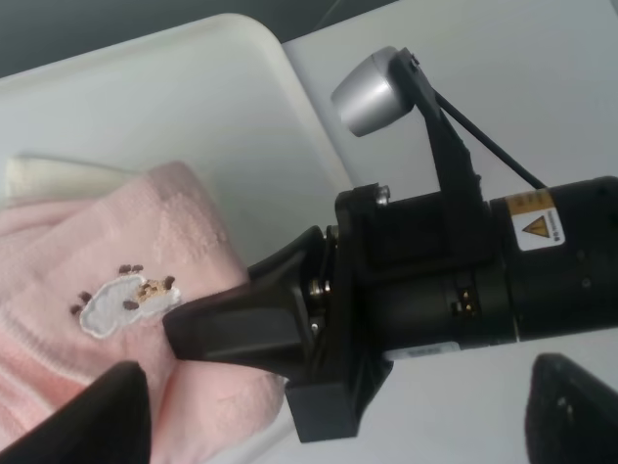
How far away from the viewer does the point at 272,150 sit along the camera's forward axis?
42.3 cm

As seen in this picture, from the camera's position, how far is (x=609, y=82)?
1.990 feet

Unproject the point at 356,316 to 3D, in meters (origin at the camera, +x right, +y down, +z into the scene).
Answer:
(0.015, 0.027, 0.188)

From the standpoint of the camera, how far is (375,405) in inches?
16.32

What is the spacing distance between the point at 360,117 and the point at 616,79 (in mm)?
505

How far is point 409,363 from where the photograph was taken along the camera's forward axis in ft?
1.423

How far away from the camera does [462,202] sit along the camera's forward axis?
19.4cm

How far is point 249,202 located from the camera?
40.7 centimetres

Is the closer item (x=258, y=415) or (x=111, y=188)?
(x=258, y=415)

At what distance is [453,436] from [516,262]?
285 mm

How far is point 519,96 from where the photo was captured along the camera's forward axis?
0.544 metres

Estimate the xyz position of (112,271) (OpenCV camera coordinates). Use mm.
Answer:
(-83, 17, 254)

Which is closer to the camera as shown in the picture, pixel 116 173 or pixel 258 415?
pixel 258 415

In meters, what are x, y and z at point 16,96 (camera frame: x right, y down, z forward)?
(-0.174, -0.080, 0.356)

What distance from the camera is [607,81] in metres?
0.605

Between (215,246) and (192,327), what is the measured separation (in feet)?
0.123

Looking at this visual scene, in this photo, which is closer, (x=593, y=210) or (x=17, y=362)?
(x=593, y=210)

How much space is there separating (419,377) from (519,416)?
9.5cm

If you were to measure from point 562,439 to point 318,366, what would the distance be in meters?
0.086

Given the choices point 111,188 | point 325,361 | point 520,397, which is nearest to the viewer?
point 325,361

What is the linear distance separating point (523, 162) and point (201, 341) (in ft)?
1.288

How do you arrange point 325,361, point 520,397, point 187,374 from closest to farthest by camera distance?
point 325,361 < point 187,374 < point 520,397

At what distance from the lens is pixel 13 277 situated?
0.254 m
